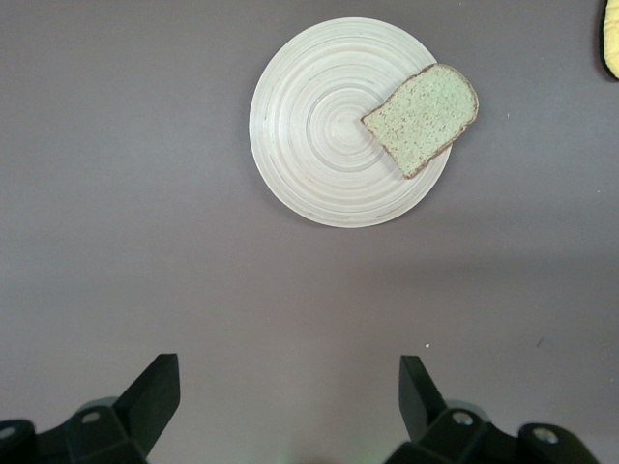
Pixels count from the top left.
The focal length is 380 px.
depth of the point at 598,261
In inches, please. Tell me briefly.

Seen from the camera, the point at 598,261 lies at a depth of 24 inches.

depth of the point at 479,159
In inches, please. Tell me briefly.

Seen from the camera, the point at 479,159 lies at a depth of 23 inches.

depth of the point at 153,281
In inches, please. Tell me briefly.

Seen from the camera, the point at 153,281 lies at a depth of 26 inches.

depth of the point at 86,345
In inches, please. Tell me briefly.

Seen from the camera, the point at 86,345 lies at a depth of 27 inches.

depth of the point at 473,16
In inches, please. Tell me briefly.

Seen from the camera, the point at 473,16 lies at a depth of 22 inches.

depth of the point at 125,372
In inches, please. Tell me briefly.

Seen from the camera, the point at 125,372 lies at a depth of 27 inches.

